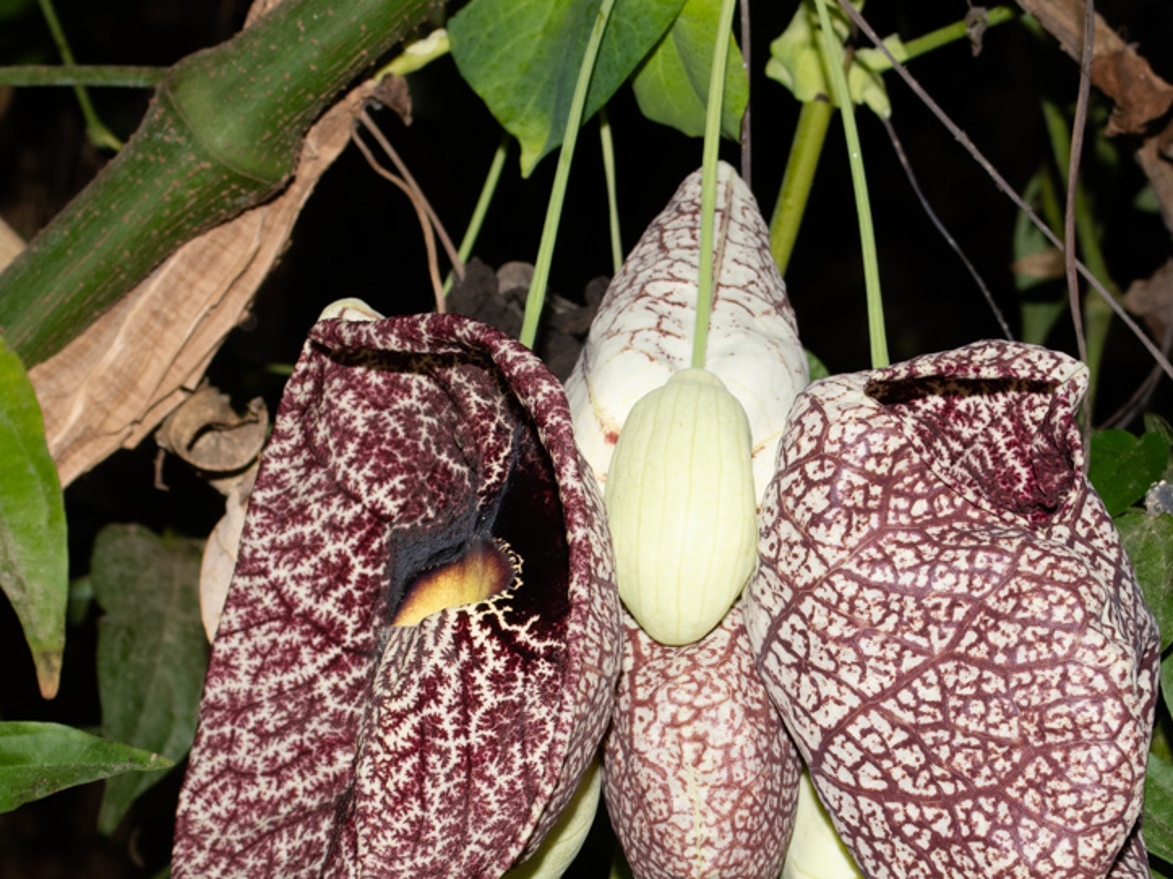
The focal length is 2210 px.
Input: Along the viewing direction, how far away is the pair of flowers? Report lengths in millimetres.
Output: The pair of flowers is at a depth of 353 mm.
Input: Distance between the speckled flower tube at column 971, row 691 and the pair of flowers at column 820, row 664 please
Report lengths in millimetres.
Output: Going straight from the speckled flower tube at column 971, row 691 to the pair of flowers at column 820, row 664 covers 26 mm.
